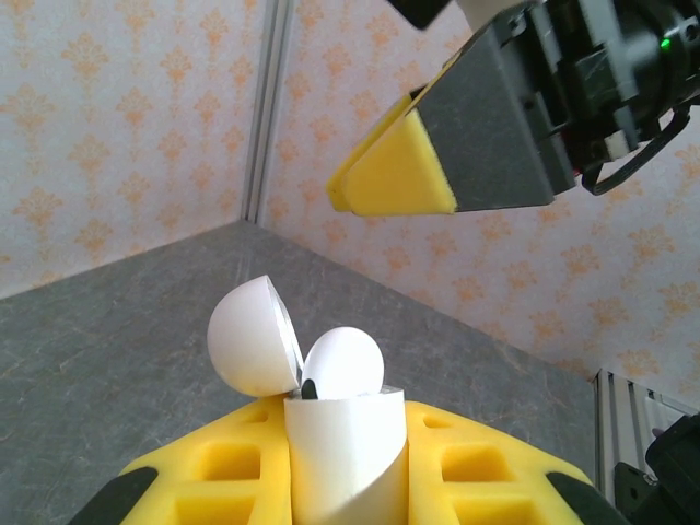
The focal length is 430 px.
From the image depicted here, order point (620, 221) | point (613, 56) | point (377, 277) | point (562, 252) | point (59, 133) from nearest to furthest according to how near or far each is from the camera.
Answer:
1. point (613, 56)
2. point (59, 133)
3. point (620, 221)
4. point (562, 252)
5. point (377, 277)

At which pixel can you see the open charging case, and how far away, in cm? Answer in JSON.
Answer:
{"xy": [345, 448], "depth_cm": 6.7}

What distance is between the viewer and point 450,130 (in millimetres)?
132

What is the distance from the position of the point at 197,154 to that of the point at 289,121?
0.632 ft

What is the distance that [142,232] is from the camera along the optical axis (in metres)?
0.718

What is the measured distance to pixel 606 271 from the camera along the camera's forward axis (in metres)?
0.650

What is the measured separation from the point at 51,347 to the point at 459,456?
0.540 meters

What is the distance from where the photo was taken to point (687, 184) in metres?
0.573

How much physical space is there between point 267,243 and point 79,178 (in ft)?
1.088

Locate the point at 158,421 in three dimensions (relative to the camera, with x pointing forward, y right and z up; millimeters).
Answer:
(427, -187, -158)

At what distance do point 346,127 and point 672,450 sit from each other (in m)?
0.648

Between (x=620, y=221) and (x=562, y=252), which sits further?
(x=562, y=252)

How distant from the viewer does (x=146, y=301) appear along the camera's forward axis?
1.937 ft

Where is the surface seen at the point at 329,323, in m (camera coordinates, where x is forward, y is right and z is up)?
(0.642, -0.022, -0.089)

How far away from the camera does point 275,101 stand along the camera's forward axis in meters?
0.824

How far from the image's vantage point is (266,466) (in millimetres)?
65

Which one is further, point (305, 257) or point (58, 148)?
point (305, 257)

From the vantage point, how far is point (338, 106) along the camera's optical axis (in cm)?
78.0
